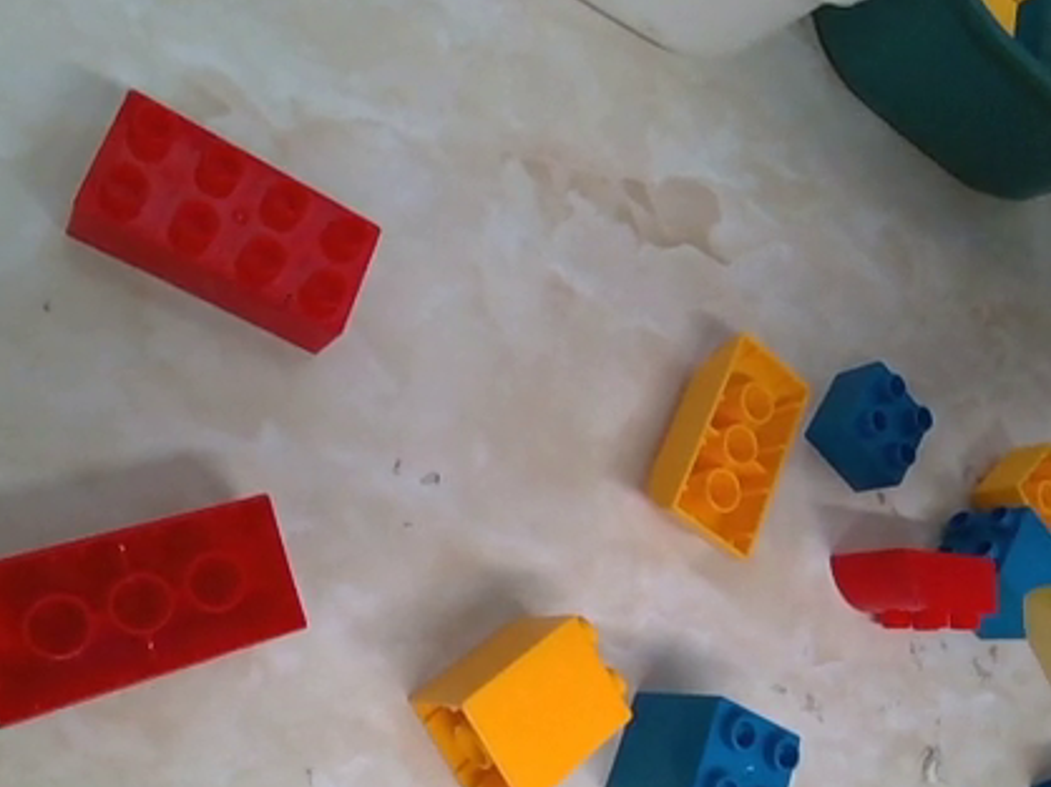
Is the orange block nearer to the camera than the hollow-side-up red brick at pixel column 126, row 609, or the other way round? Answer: the hollow-side-up red brick
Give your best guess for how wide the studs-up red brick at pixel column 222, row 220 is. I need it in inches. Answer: 1.4 inches
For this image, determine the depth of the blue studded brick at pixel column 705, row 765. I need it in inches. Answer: 10.1 inches
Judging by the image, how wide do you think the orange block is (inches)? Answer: 2.0 inches
